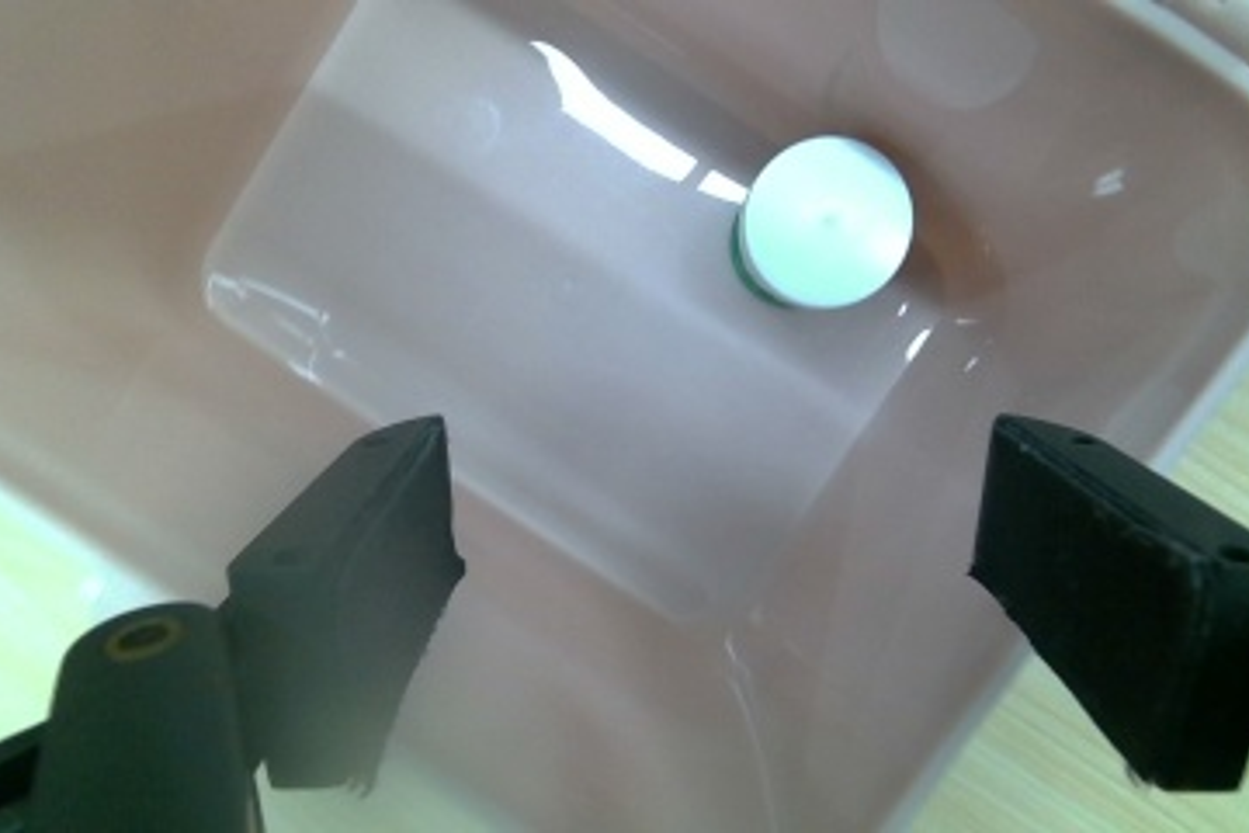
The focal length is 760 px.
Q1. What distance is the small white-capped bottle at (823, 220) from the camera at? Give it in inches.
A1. Close to 7.0 in.

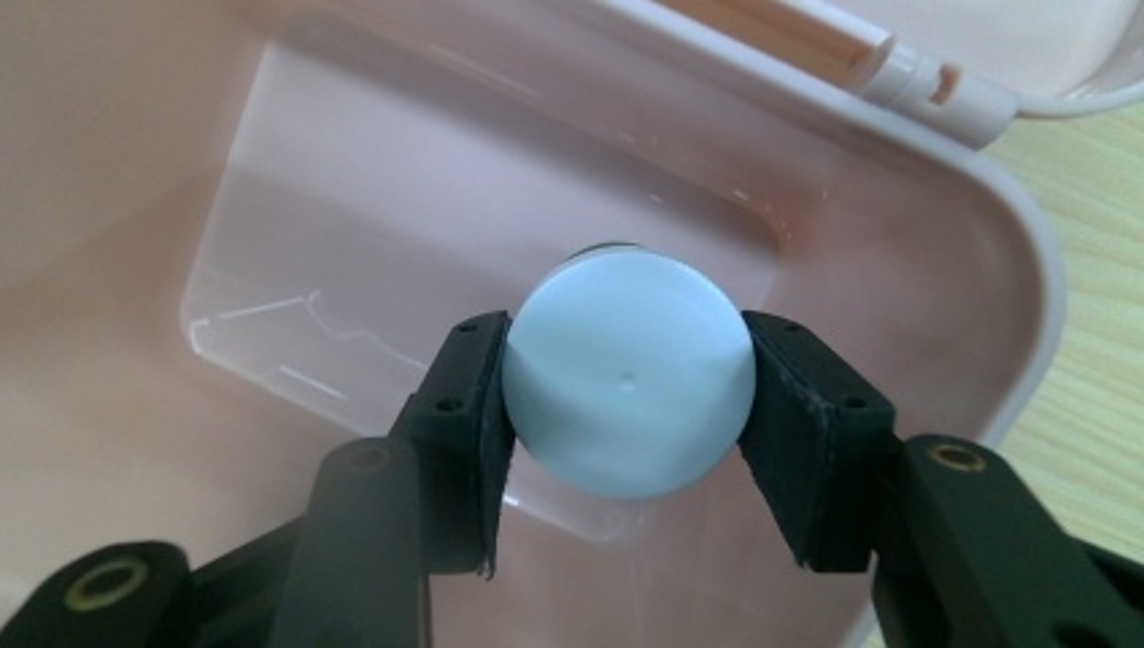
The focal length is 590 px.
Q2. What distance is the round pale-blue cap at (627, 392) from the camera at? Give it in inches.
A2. Close to 3.5 in.

